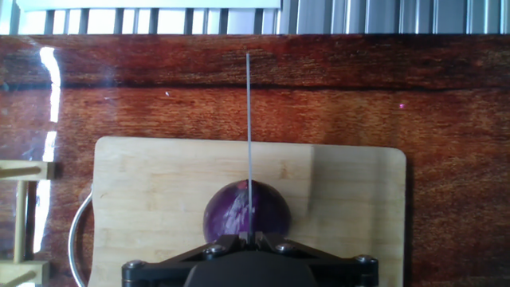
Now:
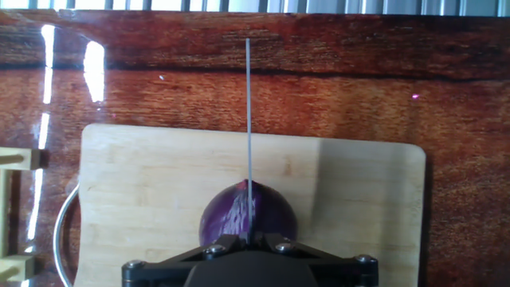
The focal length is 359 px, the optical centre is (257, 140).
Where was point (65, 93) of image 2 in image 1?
[78, 110]
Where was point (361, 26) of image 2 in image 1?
[345, 45]
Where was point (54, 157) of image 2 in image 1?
[68, 168]
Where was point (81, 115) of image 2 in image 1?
[93, 129]
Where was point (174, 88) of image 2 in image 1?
[179, 103]
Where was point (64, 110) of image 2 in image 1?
[77, 125]
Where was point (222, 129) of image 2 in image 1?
[223, 138]
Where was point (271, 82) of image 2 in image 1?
[266, 95]
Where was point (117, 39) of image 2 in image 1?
[126, 60]
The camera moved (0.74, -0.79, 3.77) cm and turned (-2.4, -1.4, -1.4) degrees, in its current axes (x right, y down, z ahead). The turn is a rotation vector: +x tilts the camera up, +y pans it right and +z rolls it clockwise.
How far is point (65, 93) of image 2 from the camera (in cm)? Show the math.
Same point in image 1: (78, 110)
Lens distortion: small
Corrected for the turn = (78, 110) rotated by (2.4, 1.4, 1.4) degrees = (89, 91)
Shift in x = 89 - 65 = 24 px
Pixels from centre = 89 - 257 = -168 px
Depth = (focal length × move right - pixels from centre × move ahead) / shift = (359 × 0.74 - (-168) × 3.77) / 24 = (265.66 - (-633.36)) / 24 = 899.02 / 24 = 37.5 cm
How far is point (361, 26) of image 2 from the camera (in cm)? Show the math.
Same point in image 1: (345, 45)
Lens distortion: small
Corrected for the turn = (345, 45) rotated by (2.4, 1.4, 1.4) degrees = (358, 30)
Shift in y = 30 - 26 = 4 px, too small to triangulate
Depth ≈ 36.9 cm
